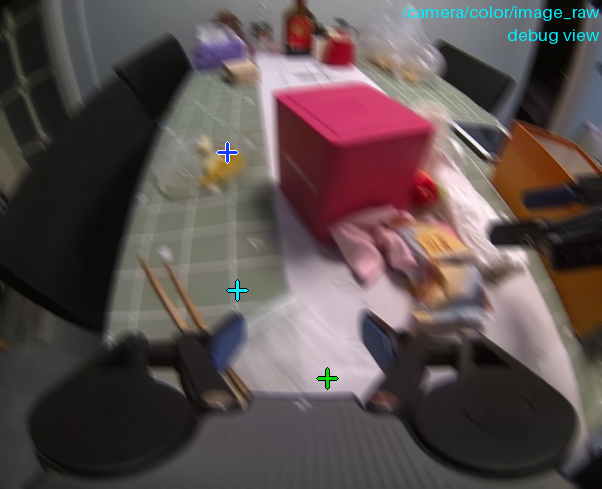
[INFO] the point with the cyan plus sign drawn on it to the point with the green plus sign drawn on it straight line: 110 mm
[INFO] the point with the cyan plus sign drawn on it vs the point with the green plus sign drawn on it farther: the point with the cyan plus sign drawn on it
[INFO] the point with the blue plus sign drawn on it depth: 358 mm
